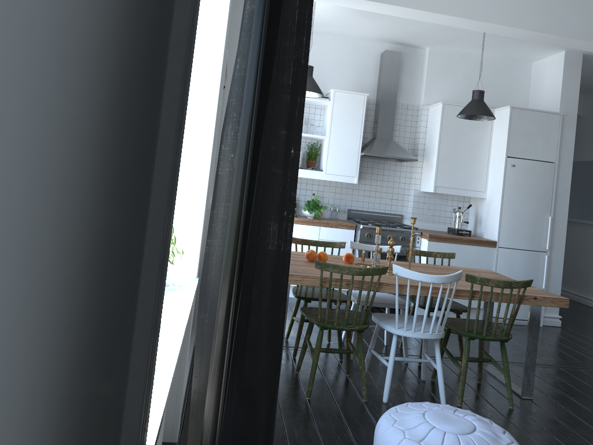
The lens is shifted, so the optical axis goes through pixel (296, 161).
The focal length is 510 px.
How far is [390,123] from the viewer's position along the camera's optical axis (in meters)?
6.09

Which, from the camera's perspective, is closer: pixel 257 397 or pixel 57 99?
pixel 57 99

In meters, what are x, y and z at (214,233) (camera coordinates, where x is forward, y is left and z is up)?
(1.12, 0.18, -0.16)

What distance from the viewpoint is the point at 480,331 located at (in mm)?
3326

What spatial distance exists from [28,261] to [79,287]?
0.42 ft

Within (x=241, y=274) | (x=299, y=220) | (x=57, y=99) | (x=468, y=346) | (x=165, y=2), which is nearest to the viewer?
(x=57, y=99)

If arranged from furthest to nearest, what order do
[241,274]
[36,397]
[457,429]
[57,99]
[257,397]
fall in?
[457,429] > [257,397] > [241,274] > [36,397] > [57,99]

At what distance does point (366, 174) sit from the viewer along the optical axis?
6.24 metres

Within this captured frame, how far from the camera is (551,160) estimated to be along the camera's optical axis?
566cm

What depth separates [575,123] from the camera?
5790 millimetres

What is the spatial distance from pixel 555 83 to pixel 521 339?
9.54ft

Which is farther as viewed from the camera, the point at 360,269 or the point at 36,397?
the point at 360,269

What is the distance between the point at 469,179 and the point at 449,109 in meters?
0.84

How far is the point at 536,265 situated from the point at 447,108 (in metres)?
1.98

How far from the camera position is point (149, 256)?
758 mm

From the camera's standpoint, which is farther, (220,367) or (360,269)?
(360,269)

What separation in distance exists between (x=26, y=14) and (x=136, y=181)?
0.39 meters

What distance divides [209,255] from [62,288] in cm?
75

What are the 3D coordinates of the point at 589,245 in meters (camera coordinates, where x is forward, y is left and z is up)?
(7.31, -4.20, -1.20)

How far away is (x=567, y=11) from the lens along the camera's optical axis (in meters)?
4.19

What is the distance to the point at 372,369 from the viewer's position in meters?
3.67

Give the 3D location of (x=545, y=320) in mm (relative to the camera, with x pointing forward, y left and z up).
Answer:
(5662, -2768, -1758)

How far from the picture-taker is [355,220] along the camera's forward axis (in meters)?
5.86
